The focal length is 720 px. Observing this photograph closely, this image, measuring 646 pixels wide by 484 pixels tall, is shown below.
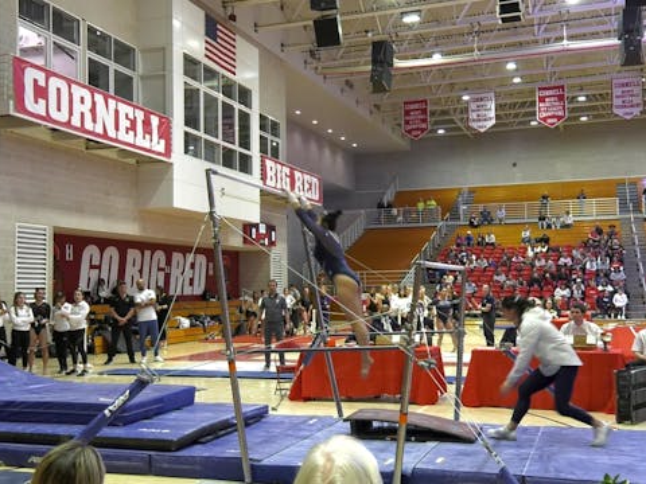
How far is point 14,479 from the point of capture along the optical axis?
5871 mm

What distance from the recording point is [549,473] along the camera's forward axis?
17.5 feet

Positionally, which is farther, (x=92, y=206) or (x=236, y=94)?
(x=236, y=94)

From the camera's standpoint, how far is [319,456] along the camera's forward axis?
5.90ft

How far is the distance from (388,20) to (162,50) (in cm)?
876

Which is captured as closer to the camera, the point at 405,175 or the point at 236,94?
the point at 236,94

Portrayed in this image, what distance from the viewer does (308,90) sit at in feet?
84.6

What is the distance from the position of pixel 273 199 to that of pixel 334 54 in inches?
230

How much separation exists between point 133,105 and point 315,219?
9.39m

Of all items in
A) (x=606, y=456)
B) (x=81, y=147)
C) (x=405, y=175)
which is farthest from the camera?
(x=405, y=175)

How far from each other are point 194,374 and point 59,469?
10.7m

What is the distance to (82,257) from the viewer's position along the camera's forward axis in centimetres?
1657

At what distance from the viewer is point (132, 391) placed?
206 inches

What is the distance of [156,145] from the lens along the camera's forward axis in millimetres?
15158

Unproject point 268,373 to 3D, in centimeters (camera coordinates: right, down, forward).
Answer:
(-94, 225, 1231)

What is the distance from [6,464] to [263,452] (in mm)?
2379

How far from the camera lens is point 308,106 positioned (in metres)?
27.9

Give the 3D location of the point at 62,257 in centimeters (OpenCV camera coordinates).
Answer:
(-581, 35, 1586)

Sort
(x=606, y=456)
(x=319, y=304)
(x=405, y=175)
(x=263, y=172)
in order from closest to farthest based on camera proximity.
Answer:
(x=606, y=456) → (x=319, y=304) → (x=263, y=172) → (x=405, y=175)

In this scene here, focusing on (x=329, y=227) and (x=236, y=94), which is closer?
(x=329, y=227)

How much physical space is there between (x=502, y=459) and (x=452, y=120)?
30.7 m

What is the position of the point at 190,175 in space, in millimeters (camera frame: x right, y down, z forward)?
(-3092, -1553, 16664)

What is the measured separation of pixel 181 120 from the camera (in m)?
16.2
